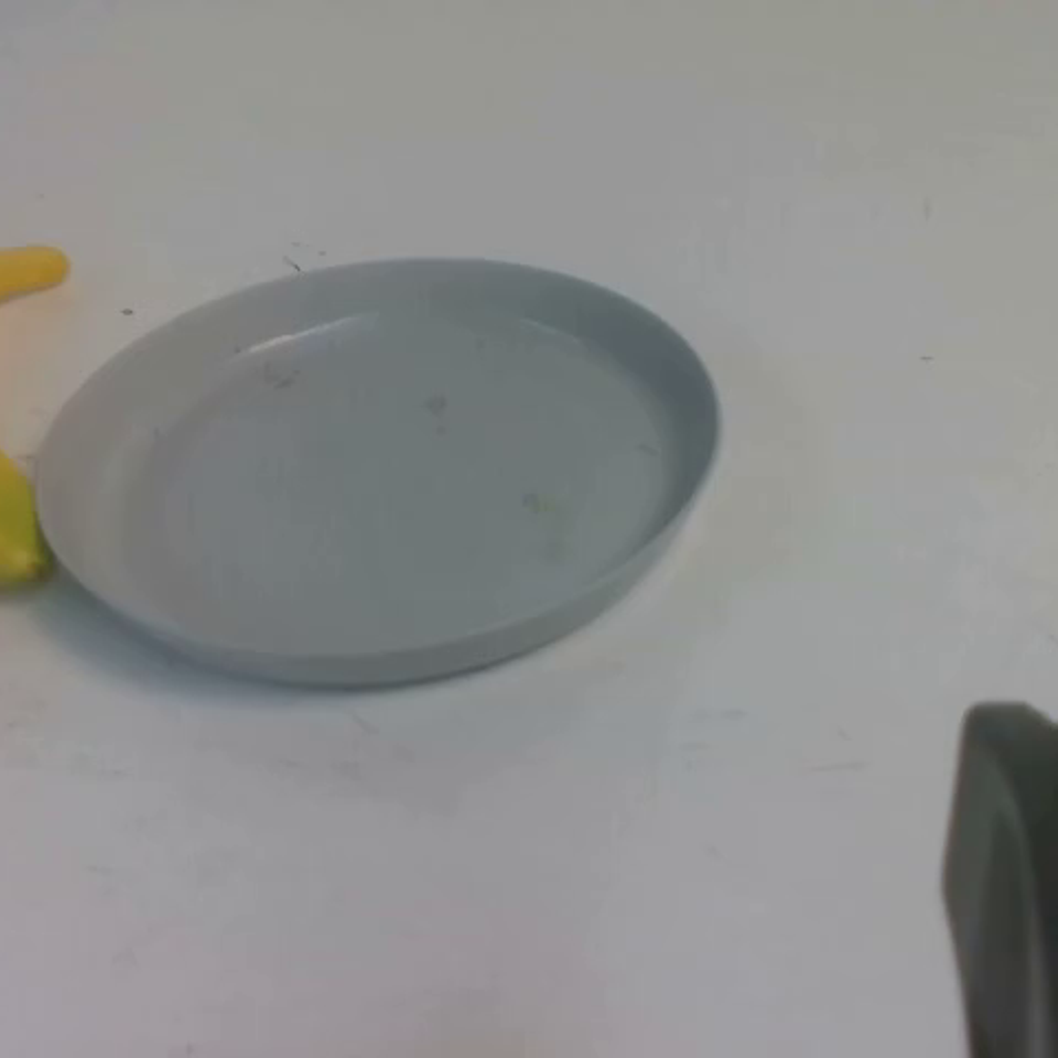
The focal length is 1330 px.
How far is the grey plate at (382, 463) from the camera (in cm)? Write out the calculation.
True size ≈ 19.3 cm
Opposite edges: (43, 530), (719, 417)
Size in pixels = sqrt((719 - 43)^2 + (530 - 417)^2) = 685 px
Depth = focal length * true size / size in pixels = 1330 * 19.3 / 685 = 37.5 cm
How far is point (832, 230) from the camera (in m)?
0.51
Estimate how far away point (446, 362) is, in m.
0.44
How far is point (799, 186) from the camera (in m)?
0.54
